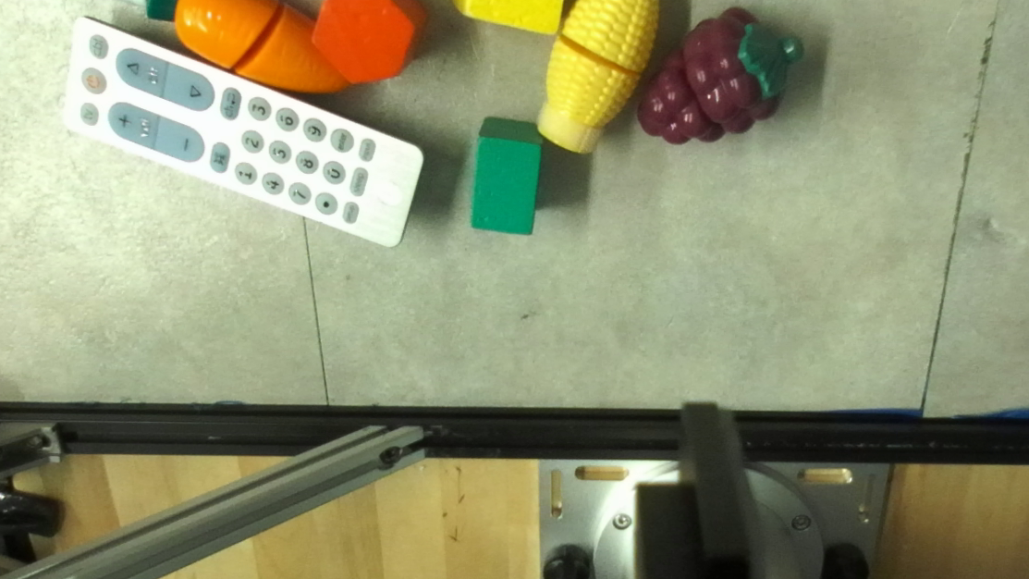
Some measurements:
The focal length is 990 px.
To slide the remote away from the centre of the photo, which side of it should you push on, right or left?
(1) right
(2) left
(1) right
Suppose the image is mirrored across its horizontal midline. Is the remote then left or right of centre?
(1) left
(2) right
(1) left
